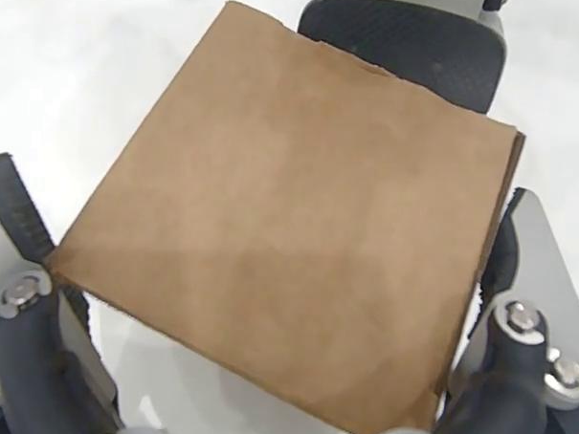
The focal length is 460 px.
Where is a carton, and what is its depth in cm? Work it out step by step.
Position in the image: (287, 228)
Endpoints: (128, 142), (471, 298)
Size in pixels = sqrt((471 - 128)**2 + (298 - 142)**2) = 377 px
True size ~ 8.0 cm
Depth = focal length * true size / size in pixels = 460 * 8.0 / 377 = 9.8 cm
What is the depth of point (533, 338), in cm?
8.0
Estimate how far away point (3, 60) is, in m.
0.203
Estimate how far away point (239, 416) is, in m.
0.152
